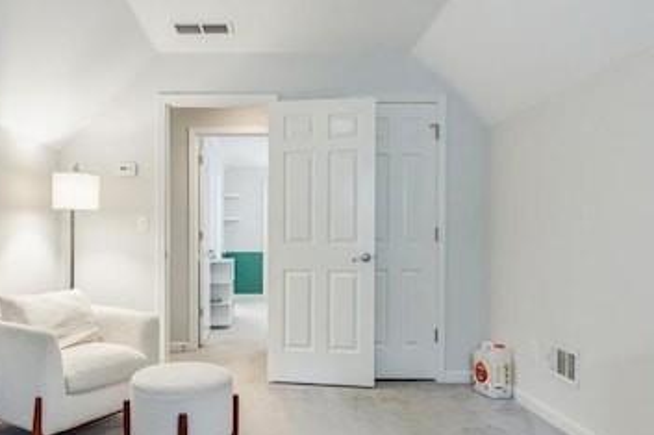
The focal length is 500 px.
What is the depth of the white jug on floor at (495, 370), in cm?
328.7
